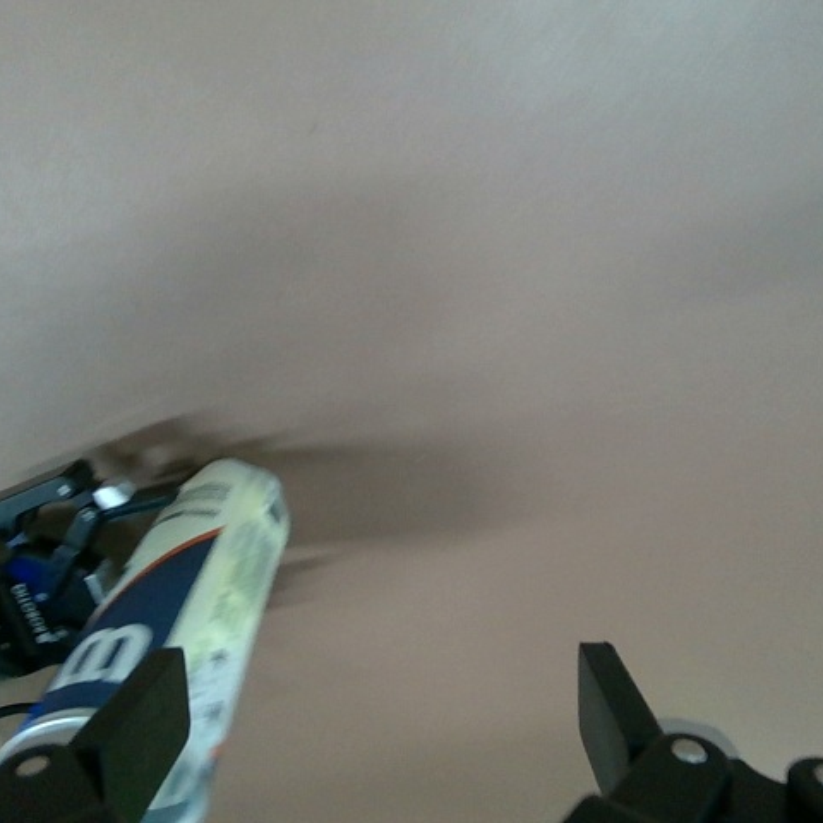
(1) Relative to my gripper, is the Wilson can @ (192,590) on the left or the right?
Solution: left
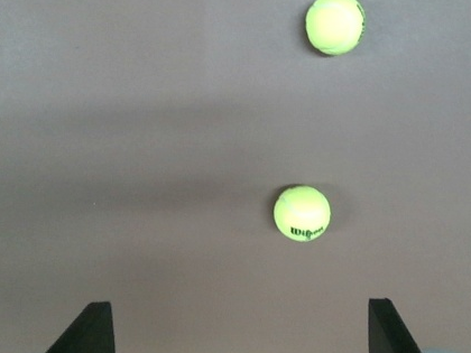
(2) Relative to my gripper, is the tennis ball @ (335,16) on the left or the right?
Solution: right
